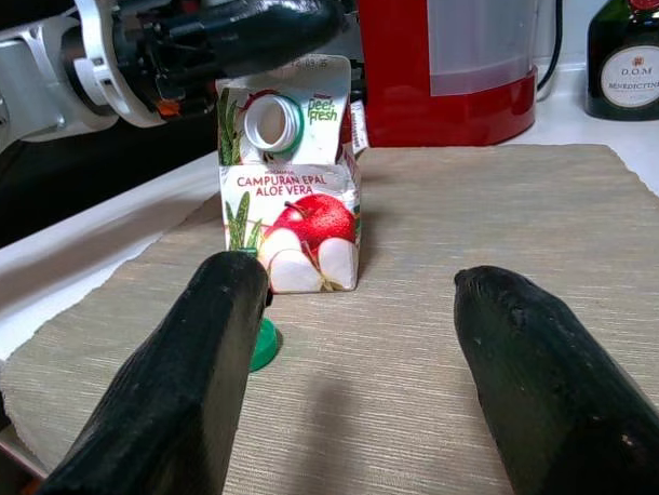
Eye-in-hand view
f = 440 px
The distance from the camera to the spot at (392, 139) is 44.2 centimetres.
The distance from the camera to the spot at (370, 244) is 26.7 centimetres.
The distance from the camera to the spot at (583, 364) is 6.4 centimetres.
